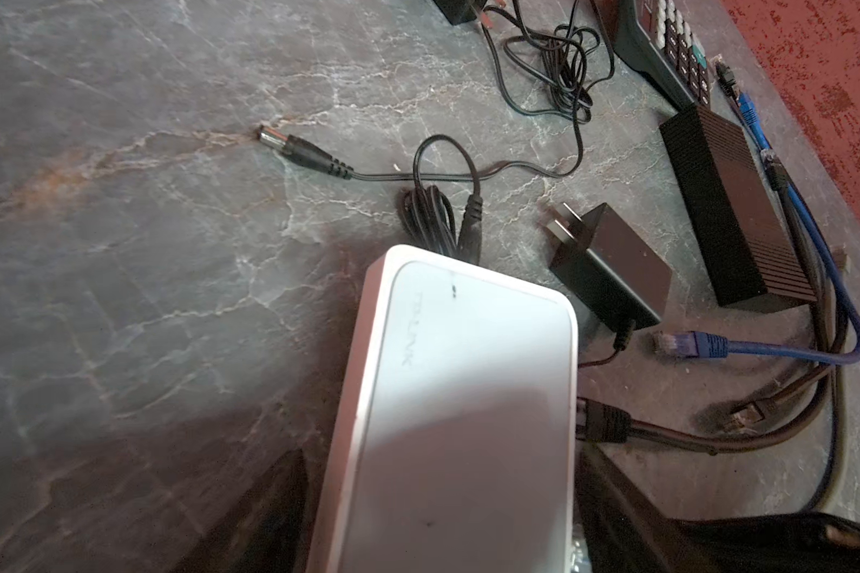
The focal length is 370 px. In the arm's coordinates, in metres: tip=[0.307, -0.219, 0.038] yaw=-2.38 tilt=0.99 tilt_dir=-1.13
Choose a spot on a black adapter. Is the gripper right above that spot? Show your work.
Black adapter: at (605, 264)
Where the gripper would land: (437, 470)
Offset right in the picture ≈ 0.085 m
Offset up in the picture ≈ 0.073 m
Picture right, in the arm's axes = (cos(yaw), sin(yaw)) = (cos(-2.38), sin(-2.38)) = (-0.724, -0.690)
Picture up, in the arm's axes = (-sin(yaw), cos(yaw)) = (0.690, -0.724)
Move = offset right × picture right + offset up × picture up = 0.085 × (-0.724, -0.690) + 0.073 × (0.690, -0.724) = (-0.011, -0.112) m
New position = tip + move = (0.307, -0.219) + (-0.011, -0.112) = (0.296, -0.331) m
Length of the move = √((-0.011)² + (-0.112)²) = 0.113 m
Lined up (within 0.02 m)? 0.113 ≥ 0.02, so no
